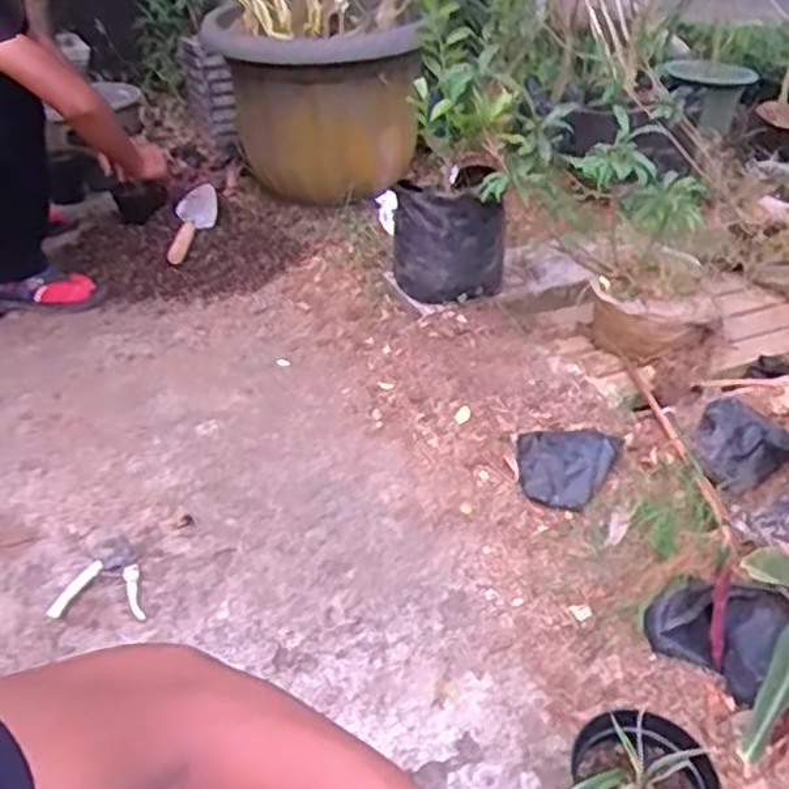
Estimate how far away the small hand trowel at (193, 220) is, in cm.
188.9
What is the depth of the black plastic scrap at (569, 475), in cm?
121.2
